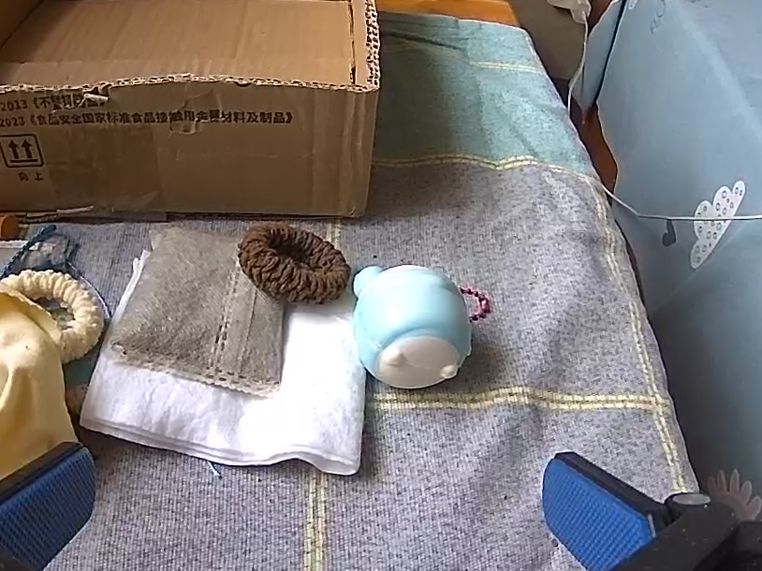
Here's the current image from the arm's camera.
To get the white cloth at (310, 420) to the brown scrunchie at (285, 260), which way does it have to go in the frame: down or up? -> up
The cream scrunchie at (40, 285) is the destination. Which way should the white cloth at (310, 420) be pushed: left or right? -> left
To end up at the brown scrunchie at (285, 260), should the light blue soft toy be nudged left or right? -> left
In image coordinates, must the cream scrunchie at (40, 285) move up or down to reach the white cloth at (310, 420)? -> down
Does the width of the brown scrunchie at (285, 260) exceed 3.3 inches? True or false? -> false
